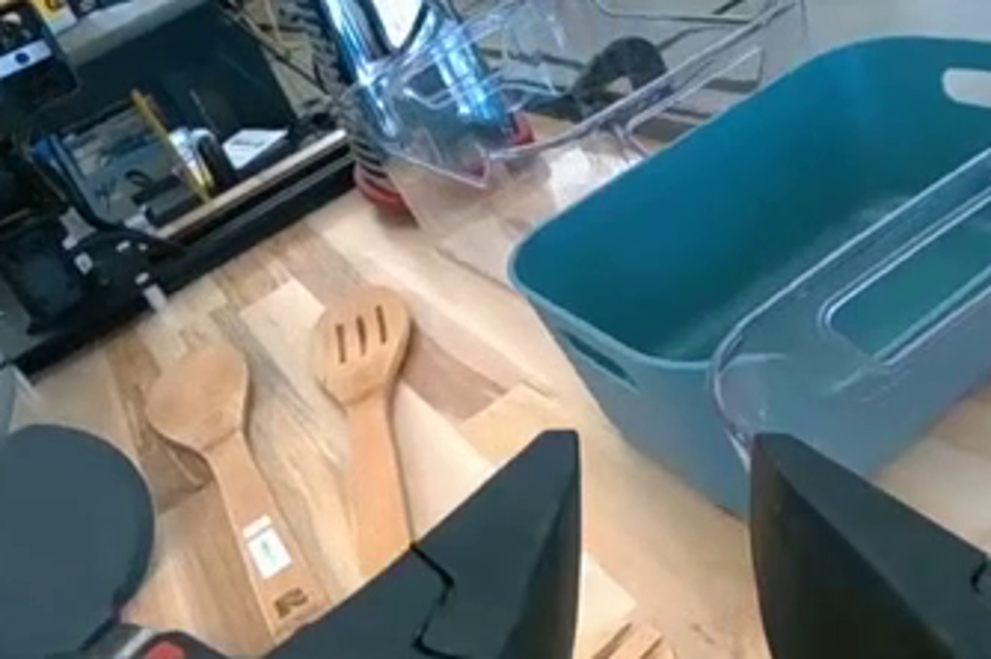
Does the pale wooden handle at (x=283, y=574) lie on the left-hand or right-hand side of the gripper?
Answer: I'd say left.
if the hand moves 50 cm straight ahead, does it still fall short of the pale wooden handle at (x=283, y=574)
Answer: no
